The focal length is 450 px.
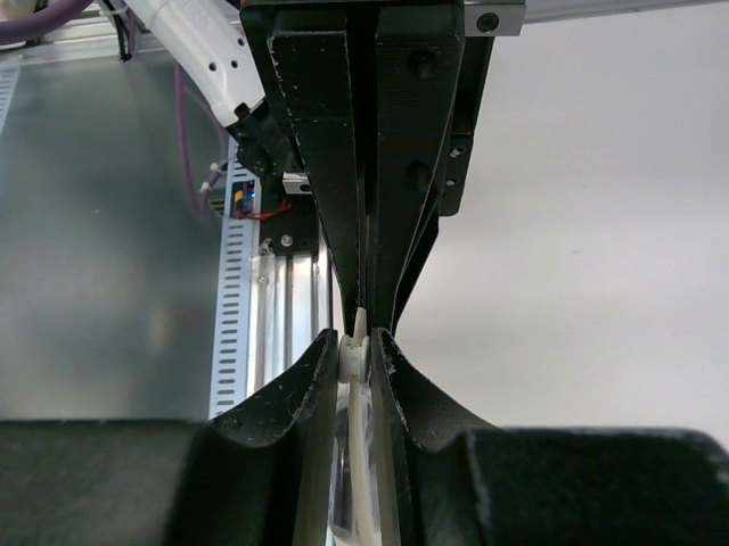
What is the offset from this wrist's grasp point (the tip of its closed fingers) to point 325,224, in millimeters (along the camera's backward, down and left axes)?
(2, -37, 9)

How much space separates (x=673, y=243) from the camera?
48.8 cm

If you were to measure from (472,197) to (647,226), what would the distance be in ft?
0.647

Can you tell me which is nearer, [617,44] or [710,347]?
[710,347]

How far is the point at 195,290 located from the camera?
0.520m

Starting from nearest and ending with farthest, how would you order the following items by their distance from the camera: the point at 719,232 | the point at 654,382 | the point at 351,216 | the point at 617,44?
the point at 351,216
the point at 654,382
the point at 719,232
the point at 617,44

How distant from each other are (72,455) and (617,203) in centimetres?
58.1

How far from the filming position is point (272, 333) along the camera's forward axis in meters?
0.493

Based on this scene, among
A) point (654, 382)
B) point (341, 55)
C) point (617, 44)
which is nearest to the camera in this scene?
point (341, 55)

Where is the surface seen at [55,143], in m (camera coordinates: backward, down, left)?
(-0.620, -0.187, 0.435)

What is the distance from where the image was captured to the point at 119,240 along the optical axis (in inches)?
21.79

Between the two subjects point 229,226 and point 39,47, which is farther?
point 39,47

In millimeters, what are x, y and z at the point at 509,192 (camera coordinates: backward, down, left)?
(-529, -100, -172)

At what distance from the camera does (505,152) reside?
0.549m

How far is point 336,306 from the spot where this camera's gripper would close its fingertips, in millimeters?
350

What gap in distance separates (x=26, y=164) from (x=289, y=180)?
0.408m

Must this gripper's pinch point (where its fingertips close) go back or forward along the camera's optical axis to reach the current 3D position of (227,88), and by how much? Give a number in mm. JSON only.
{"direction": "forward", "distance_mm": 248}

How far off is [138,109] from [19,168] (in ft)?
0.588

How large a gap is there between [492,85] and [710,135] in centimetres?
26.7

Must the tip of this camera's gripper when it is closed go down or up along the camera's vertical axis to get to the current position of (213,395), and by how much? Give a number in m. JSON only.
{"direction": "down", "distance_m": 0.106}

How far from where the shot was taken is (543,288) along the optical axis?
1.585 feet

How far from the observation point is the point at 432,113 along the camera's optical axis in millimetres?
125

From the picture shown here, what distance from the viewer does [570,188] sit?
52.3 centimetres

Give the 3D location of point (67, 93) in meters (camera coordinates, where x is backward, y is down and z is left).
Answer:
(-0.652, -0.271, 0.439)

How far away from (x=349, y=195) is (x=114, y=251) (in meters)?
0.508

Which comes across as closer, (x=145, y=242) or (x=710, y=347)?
(x=710, y=347)

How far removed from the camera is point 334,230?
14.7cm
